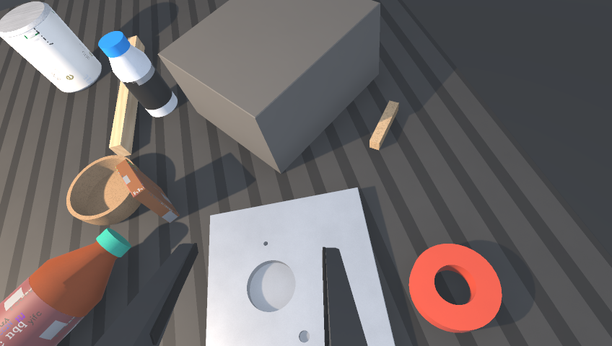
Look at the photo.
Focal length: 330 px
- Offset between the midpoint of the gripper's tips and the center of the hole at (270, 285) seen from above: 4.8 cm
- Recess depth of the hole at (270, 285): 0.9 cm
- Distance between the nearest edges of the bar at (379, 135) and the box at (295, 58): 4.3 cm
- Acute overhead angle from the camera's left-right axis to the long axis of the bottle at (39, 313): 50 deg
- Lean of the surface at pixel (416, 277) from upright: 90 deg
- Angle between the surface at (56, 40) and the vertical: 0 deg
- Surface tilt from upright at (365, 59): 0 deg
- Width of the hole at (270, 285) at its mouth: 4.6 cm
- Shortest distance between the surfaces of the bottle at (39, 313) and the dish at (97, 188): 2.4 cm
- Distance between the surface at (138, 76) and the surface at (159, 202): 16.9 cm
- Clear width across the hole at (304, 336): 0.9 cm
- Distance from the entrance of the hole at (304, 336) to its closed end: 0.4 cm
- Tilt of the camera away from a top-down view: 32 deg
